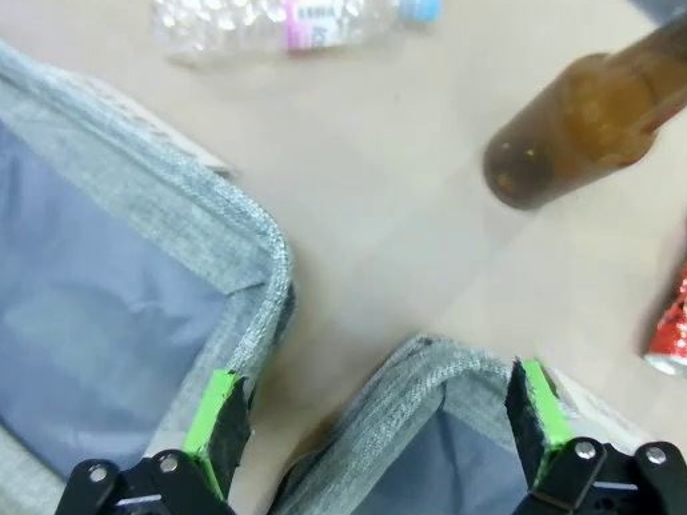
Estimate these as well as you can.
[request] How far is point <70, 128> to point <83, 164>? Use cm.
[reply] Close to 2.4 cm.
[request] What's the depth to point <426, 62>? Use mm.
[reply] 292 mm or so.
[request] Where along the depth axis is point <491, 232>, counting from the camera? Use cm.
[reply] That's 28.5 cm.
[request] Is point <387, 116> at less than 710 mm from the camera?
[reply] yep
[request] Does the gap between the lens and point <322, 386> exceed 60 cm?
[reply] nope
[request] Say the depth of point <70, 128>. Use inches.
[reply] Roughly 9.9 in.
